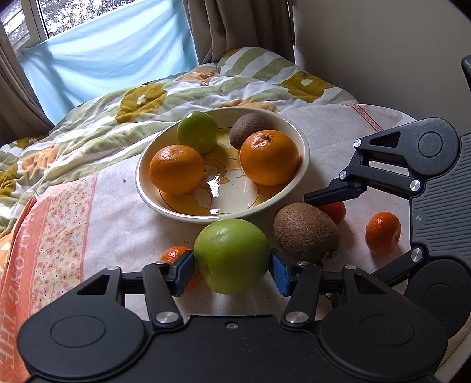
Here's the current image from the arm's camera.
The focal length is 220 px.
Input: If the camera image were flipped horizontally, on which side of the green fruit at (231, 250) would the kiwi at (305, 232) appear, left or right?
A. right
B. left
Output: B.
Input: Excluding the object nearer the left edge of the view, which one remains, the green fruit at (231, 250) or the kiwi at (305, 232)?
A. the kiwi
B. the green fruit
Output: A.
